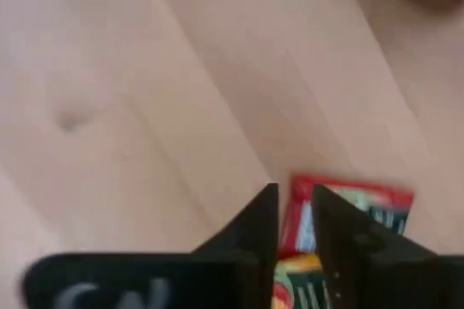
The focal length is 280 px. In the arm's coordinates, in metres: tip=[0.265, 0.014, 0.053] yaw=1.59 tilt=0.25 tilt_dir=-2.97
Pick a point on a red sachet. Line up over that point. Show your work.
Red sachet: pixel (375, 199)
Spot straight below the gripper: (292, 172)
Offset right in the picture ≈ 0.053 m
Offset up in the picture ≈ -0.017 m
Picture right, in the arm's axes = (cos(yaw), sin(yaw)) = (cos(1.59), sin(1.59)) = (-0.019, 1.000)
Picture up, in the arm's axes = (-sin(yaw), cos(yaw)) = (-1.000, -0.019)
Move = offset right * picture right + offset up * picture up = 0.053 * (-0.019, 1.000) + (-0.017) * (-1.000, -0.019) = (0.016, 0.053) m
Target = tip + move = (0.265, 0.014) + (0.016, 0.053) = (0.281, 0.067) m
Length of the move = sqrt(0.016^2 + 0.053^2) = 0.055 m
Lined up to begin with (within 0.02 m)? 0.055 >= 0.02, so no
